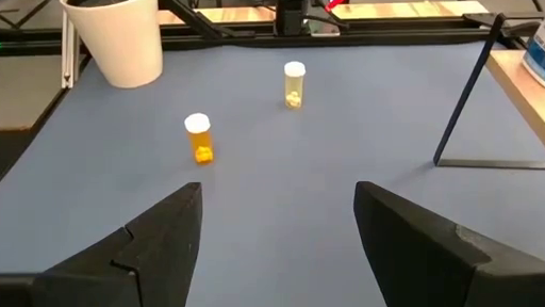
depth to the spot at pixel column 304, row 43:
61.4 centimetres
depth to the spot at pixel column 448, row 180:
39.7 centimetres
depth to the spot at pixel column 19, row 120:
197.1 centimetres
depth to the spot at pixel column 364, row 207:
10.2 centimetres
